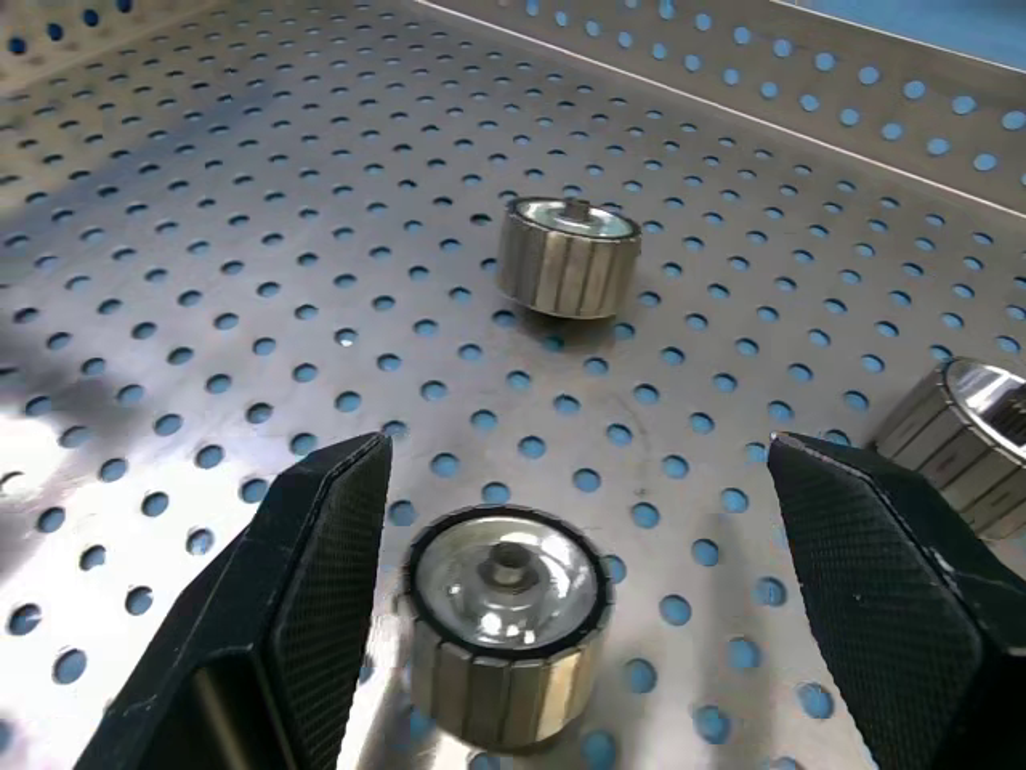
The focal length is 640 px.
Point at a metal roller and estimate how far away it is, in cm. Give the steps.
Position in the image: (507, 589)
Edge pixels: (412, 628), (605, 628)
Span in the image = 605 − 412 = 193 px
Real span ≈ 3.0 cm
Depth = focal length × real span ÷ span in the image = 640 × 3.0 ÷ 193 = 9.9 cm
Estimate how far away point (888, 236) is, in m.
0.205
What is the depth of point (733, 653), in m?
0.125
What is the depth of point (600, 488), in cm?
14.7
